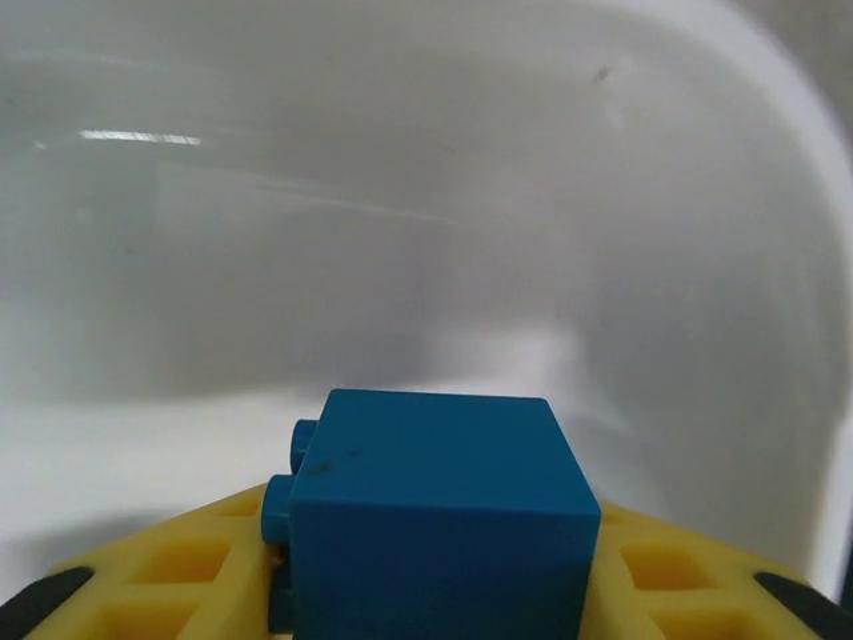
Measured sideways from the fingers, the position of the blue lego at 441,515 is 2 mm right.
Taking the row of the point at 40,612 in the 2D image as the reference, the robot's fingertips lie above it.
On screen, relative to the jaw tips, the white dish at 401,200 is higher.
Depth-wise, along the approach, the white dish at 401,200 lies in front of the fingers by 46 mm.
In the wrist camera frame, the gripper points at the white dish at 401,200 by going up.
